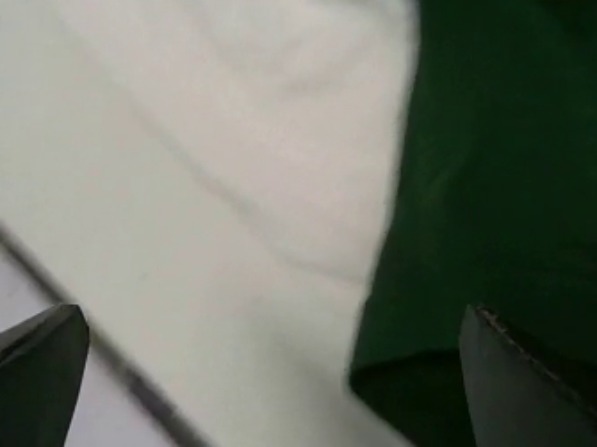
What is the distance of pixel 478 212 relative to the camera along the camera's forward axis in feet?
0.727

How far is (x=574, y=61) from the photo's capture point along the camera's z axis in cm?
21.3

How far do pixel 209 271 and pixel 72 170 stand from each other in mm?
88

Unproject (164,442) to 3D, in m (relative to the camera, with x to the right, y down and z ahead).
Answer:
(-0.060, 0.098, 0.310)

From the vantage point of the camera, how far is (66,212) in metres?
0.331

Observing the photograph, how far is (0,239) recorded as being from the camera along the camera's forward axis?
353mm

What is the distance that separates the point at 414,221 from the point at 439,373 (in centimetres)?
5.0

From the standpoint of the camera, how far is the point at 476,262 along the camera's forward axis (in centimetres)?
22.1

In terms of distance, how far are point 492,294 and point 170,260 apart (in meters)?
0.145

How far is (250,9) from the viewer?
275 mm

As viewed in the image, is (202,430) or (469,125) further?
(202,430)

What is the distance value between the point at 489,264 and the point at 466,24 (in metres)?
0.078

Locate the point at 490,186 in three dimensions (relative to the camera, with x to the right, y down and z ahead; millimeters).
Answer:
(61, -12, 221)

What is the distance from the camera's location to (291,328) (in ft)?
0.918

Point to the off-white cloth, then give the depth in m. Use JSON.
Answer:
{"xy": [250, 40], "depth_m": 0.276}

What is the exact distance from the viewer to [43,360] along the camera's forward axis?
0.125m

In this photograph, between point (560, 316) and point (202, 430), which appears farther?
point (202, 430)

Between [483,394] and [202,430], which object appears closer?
[483,394]
